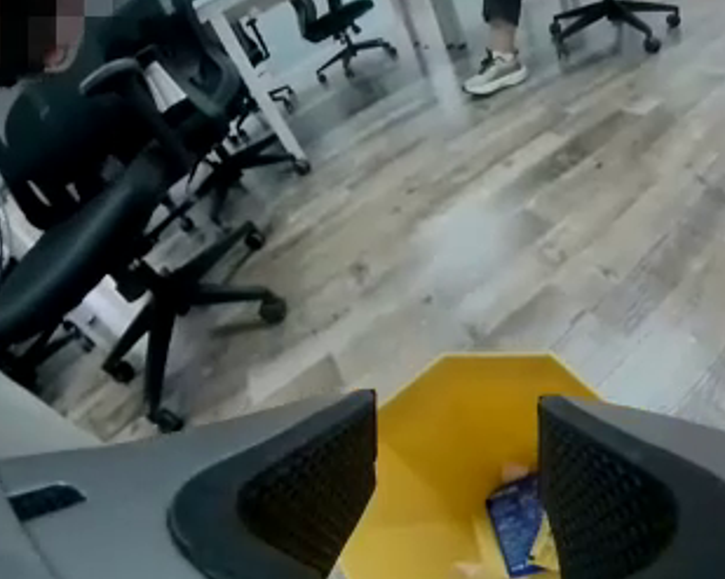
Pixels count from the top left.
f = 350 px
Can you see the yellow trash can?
yes
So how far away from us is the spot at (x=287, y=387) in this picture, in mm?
762 millimetres
